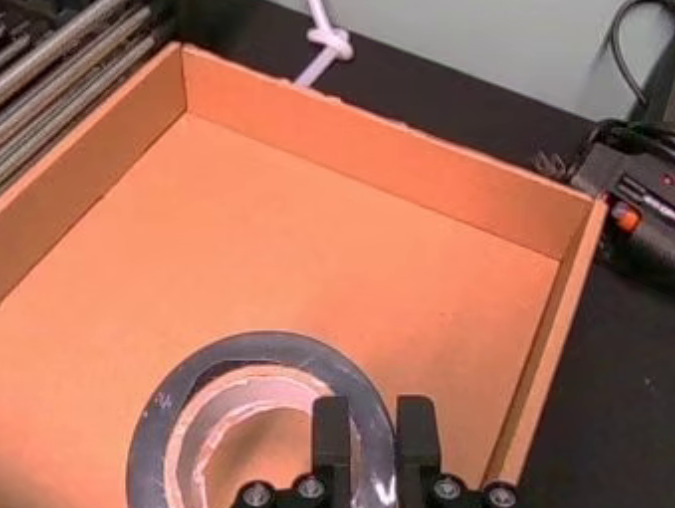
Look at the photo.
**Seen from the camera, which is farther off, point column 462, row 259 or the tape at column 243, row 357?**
point column 462, row 259

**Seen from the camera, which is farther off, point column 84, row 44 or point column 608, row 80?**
point column 608, row 80

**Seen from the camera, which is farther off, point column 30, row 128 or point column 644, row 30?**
point column 644, row 30

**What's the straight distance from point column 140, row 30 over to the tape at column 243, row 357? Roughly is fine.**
about 195 millimetres

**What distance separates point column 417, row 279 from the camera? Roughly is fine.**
about 322 millimetres

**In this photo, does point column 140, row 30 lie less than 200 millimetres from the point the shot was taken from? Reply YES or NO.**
NO

